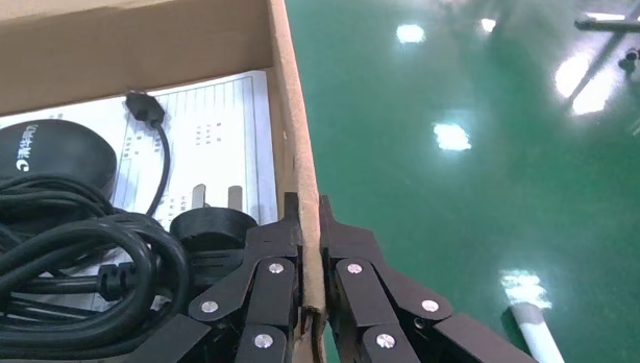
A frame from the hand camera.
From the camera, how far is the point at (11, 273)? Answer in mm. 165 mm
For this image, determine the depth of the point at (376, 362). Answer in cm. 8.2 cm
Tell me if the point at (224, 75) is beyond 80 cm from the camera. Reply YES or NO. NO
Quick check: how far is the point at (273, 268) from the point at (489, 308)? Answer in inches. 51.7 in
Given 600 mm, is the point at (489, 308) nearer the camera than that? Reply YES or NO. NO
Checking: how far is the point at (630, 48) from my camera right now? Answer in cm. 231.7 cm
